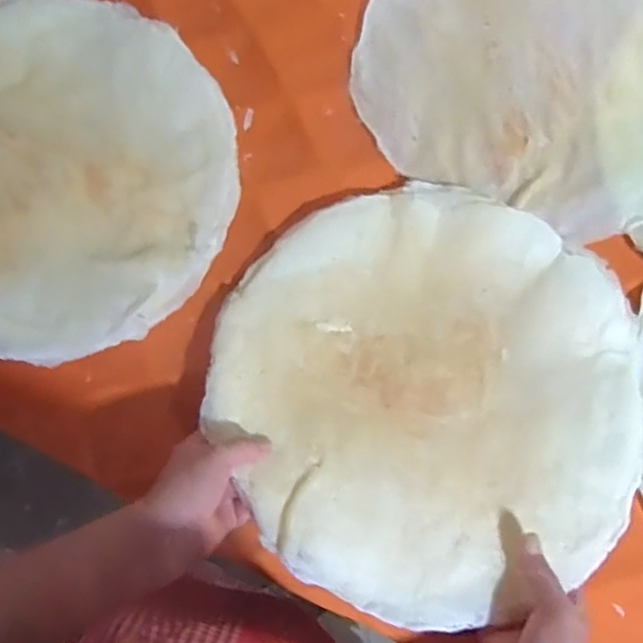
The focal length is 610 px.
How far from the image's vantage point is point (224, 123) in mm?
604

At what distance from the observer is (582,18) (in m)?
0.674

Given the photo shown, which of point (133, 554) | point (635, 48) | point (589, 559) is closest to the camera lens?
point (133, 554)

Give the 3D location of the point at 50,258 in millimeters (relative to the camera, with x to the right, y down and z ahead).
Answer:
(-255, -59, 540)

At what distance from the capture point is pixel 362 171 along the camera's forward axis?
0.628 meters

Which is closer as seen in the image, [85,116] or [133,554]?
[133,554]

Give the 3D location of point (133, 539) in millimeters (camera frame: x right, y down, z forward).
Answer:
(-131, 153, 404)

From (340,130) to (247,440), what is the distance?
33.3cm

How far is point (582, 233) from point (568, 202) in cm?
3.3

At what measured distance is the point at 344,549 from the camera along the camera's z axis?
0.495 metres

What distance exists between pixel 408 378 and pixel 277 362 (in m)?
0.116

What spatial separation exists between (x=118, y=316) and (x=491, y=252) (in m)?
0.342

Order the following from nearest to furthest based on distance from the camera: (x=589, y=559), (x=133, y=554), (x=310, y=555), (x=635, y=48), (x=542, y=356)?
1. (x=133, y=554)
2. (x=310, y=555)
3. (x=589, y=559)
4. (x=542, y=356)
5. (x=635, y=48)

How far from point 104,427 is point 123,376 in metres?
0.050

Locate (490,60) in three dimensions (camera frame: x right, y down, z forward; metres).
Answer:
(0.163, -0.263, 0.662)

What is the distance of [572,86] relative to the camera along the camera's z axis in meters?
0.665

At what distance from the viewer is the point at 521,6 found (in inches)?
26.57

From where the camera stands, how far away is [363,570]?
0.496 metres

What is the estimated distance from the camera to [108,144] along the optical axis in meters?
0.572

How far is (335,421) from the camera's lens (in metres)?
0.529

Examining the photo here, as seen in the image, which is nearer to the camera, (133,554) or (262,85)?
(133,554)

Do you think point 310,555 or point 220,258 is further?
point 220,258

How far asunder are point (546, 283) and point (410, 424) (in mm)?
180
